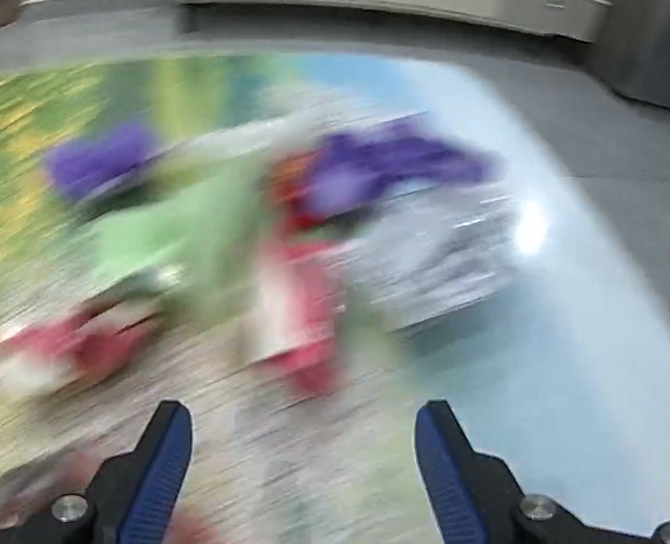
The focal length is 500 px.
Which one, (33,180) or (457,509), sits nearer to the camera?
(457,509)

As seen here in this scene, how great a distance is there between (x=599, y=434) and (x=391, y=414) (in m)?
0.110

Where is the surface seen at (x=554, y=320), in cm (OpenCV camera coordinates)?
(12.3, 2.7, 26.2)

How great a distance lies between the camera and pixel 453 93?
0.427 meters

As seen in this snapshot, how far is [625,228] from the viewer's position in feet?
3.990

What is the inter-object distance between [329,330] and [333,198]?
0.070 metres

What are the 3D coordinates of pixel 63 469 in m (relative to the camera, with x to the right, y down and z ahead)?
(-0.102, 0.075, 0.159)

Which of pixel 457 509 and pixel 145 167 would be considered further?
pixel 145 167

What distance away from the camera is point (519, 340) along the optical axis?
248 mm

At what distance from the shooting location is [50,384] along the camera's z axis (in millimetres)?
168

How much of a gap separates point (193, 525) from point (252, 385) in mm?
65

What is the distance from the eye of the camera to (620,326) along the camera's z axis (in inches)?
10.61

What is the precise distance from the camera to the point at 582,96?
1.845 meters

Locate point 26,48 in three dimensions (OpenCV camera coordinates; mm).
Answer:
(-1050, -782, 1369)

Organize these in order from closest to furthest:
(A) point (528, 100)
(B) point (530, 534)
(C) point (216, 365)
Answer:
(B) point (530, 534) → (C) point (216, 365) → (A) point (528, 100)

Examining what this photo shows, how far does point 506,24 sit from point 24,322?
2157mm

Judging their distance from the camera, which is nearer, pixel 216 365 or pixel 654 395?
pixel 216 365

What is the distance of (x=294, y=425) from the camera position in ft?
0.649

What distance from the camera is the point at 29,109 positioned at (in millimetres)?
318

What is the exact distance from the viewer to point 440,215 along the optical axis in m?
0.249

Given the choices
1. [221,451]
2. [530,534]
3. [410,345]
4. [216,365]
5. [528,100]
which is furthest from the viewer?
[528,100]

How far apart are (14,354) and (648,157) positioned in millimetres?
2002

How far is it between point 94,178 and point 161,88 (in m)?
0.143
